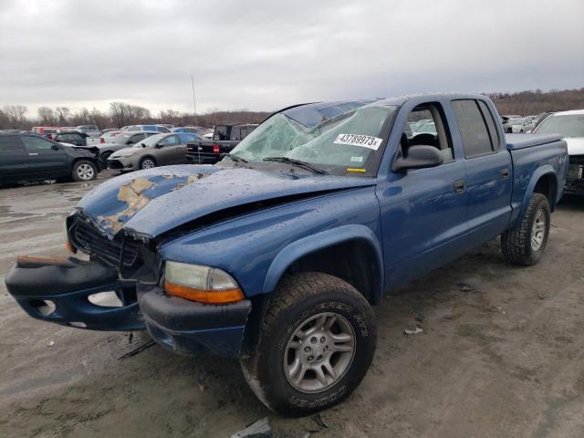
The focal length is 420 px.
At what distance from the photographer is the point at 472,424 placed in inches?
92.0

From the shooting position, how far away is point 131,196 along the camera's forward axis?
2.89 m

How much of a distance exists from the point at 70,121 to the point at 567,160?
75.7 meters

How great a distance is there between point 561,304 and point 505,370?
4.57 feet

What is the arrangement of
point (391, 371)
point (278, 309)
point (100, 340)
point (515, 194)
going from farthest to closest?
1. point (515, 194)
2. point (100, 340)
3. point (391, 371)
4. point (278, 309)

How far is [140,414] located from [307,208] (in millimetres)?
1587

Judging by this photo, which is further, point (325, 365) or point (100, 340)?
point (100, 340)

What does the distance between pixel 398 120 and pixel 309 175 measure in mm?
789

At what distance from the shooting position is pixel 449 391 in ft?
8.60

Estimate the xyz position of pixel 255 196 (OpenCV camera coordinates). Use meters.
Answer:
(-0.21, -0.13, 2.34)

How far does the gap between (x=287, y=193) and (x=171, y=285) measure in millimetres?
814

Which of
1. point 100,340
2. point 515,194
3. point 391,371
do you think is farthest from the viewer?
point 515,194

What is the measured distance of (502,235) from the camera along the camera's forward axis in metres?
4.61

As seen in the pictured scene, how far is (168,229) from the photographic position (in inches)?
84.4

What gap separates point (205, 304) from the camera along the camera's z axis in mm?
2014

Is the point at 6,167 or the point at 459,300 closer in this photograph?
the point at 459,300

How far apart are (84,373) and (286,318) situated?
5.63 feet

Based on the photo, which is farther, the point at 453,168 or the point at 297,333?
the point at 453,168

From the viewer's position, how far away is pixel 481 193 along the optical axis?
11.8 ft

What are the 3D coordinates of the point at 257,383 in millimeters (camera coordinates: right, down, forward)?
(-181, 871, 2205)

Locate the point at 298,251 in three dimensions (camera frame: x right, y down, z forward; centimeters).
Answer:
(4, 17, 221)

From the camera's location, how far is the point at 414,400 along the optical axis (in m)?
2.56

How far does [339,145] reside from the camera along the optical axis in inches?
121
